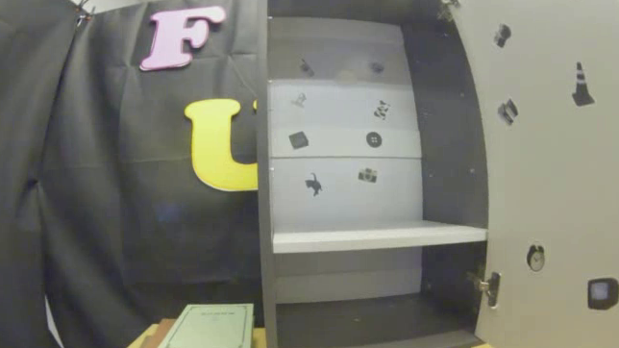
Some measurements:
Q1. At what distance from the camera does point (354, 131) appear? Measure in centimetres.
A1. 75.5 centimeters.

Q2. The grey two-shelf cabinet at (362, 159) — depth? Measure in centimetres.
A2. 74.6 centimeters.

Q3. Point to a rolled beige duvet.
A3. Rolled beige duvet not found.

